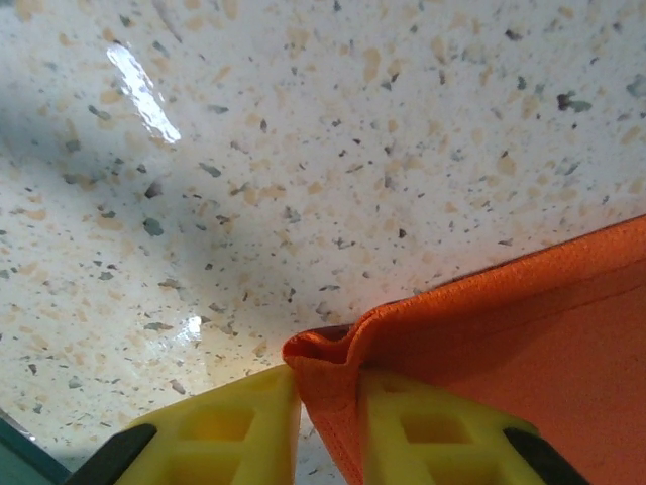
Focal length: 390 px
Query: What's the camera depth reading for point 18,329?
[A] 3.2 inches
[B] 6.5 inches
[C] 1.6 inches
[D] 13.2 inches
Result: [A]
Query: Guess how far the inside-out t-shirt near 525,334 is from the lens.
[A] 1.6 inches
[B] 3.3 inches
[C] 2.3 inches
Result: [B]
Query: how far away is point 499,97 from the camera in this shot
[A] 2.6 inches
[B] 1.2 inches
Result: [A]
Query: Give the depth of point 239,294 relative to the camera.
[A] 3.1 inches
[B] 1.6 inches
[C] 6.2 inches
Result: [A]
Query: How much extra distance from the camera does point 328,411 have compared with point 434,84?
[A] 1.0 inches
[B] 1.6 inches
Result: [A]
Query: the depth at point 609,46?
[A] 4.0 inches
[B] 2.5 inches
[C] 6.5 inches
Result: [B]
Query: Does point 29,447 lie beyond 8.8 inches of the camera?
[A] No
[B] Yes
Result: [A]
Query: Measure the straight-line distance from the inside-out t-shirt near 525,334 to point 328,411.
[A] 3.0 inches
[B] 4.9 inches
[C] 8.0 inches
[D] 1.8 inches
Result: [D]
